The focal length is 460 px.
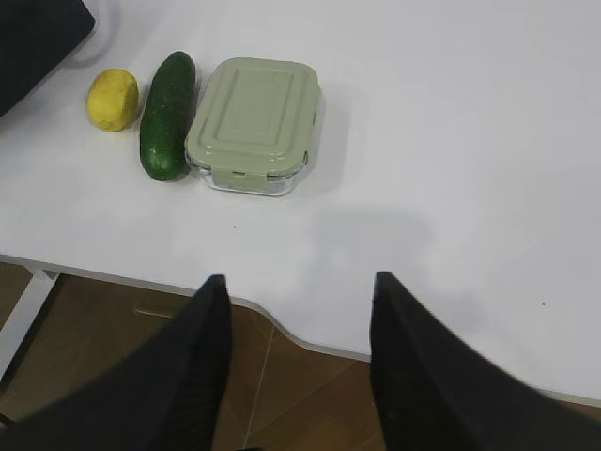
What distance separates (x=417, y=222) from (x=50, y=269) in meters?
0.323

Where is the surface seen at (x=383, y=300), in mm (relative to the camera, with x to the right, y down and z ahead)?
(18, 20, 103)

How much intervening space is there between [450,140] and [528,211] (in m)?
0.102

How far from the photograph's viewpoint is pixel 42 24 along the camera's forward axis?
1.579ft

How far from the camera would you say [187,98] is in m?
0.461

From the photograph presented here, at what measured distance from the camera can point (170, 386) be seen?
71 millimetres

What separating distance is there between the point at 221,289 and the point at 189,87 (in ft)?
1.314

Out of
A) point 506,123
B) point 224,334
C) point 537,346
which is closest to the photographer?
point 224,334

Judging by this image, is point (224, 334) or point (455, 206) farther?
point (455, 206)

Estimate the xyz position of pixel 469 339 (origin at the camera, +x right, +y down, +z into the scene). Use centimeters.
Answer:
(12.5, 9.9, 35.0)

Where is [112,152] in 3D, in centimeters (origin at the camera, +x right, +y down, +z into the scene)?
(-18.8, -5.5, 45.7)

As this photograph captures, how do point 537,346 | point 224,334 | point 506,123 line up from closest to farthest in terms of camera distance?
point 224,334, point 537,346, point 506,123

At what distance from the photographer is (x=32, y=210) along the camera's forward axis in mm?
417

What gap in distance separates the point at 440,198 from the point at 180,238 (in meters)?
0.237

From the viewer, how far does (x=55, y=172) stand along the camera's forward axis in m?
0.443

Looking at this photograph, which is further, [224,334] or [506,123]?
[506,123]

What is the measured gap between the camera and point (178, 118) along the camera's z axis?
0.440m

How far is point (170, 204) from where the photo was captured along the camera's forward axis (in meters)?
0.422

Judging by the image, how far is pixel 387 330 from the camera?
0.328 ft

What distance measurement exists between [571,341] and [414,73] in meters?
0.316

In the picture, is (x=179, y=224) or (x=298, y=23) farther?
(x=298, y=23)

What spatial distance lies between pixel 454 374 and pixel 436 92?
473 millimetres

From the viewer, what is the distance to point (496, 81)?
51.4cm
